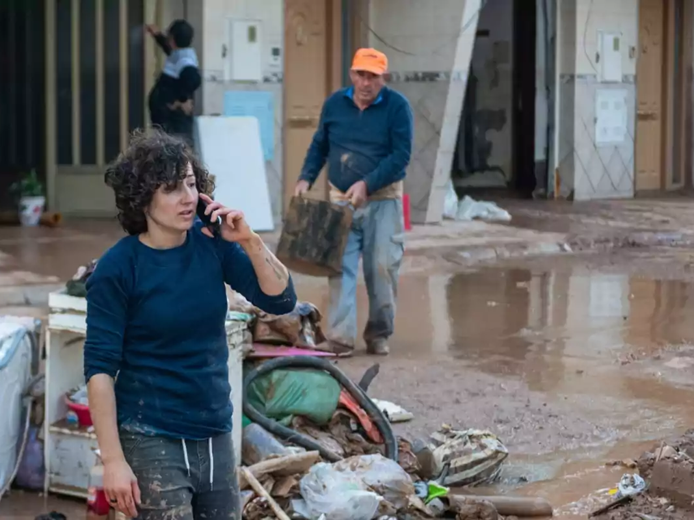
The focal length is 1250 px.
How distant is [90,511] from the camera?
3783 mm

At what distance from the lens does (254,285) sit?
337 cm

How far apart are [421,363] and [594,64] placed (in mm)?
11061

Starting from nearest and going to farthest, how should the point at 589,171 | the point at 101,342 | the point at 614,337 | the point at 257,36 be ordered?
the point at 101,342 < the point at 614,337 < the point at 257,36 < the point at 589,171

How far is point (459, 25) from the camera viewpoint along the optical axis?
14372 millimetres

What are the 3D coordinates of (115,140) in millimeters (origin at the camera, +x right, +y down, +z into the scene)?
(-2524, -1308, 13678)

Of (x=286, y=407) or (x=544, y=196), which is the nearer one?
(x=286, y=407)

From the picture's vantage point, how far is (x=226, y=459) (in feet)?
11.0

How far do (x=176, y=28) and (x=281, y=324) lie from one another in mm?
6109

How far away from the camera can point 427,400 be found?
668 centimetres

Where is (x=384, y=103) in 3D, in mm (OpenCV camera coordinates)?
(230, -957, 7640)

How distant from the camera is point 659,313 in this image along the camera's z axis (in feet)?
31.7

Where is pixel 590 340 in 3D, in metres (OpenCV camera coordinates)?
(1.65, 0.54, 8.49)

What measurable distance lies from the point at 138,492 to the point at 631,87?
16173 mm

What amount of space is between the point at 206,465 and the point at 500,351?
16.3ft

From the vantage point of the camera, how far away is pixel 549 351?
320 inches

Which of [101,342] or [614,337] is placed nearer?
[101,342]

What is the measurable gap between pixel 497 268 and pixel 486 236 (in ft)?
5.43

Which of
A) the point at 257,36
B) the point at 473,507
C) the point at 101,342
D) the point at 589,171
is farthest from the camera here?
the point at 589,171

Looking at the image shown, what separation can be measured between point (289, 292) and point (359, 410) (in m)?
2.29

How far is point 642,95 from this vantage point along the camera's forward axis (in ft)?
63.0

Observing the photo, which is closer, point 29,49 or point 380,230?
point 380,230

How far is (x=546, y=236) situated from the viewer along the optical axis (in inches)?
539
